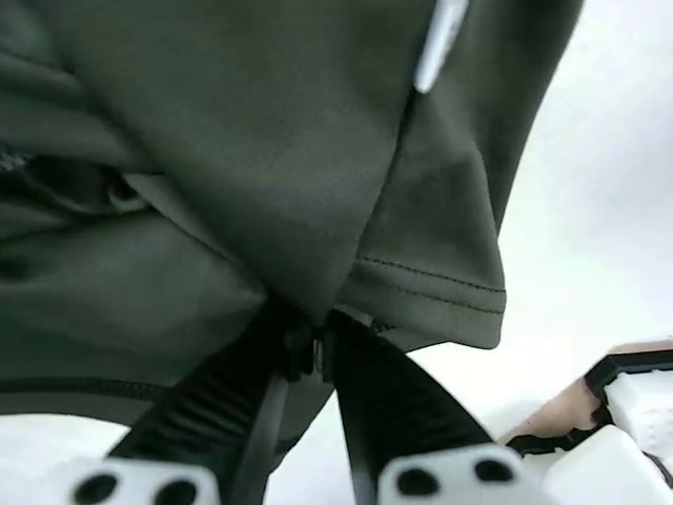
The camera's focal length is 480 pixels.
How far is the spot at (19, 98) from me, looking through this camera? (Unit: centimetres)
The camera is 10.0 centimetres from the spot at (19, 98).

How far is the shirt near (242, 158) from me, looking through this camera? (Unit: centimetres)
The camera is 10.6 centimetres from the shirt near (242, 158).

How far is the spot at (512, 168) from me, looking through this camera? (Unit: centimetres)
The camera is 13.0 centimetres from the spot at (512, 168).

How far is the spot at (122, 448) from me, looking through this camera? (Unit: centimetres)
The camera is 7.9 centimetres from the spot at (122, 448).

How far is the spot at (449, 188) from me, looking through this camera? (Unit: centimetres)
The camera is 12.7 centimetres from the spot at (449, 188).

